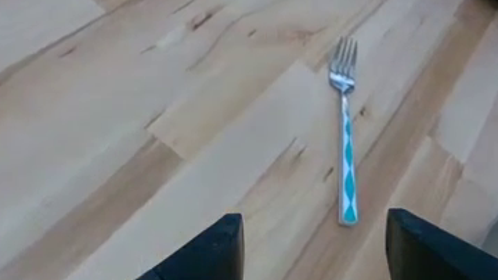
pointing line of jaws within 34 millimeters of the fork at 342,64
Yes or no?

No

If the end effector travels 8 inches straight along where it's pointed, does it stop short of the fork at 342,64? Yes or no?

Yes

